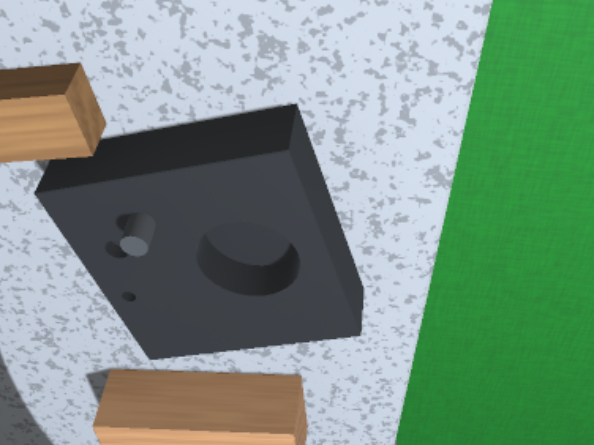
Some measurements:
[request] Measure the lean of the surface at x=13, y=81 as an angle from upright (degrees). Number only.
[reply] 0
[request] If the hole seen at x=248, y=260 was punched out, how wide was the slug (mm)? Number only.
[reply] 47
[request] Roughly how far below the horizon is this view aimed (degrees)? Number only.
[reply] 46
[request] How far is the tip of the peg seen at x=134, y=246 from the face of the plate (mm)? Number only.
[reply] 14
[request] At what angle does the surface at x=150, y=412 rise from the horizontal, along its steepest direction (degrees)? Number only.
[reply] 90
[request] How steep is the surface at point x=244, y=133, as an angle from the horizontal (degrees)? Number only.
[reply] 90
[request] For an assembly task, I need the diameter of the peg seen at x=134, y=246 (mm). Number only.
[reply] 12
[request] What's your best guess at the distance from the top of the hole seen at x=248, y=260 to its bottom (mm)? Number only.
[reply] 20
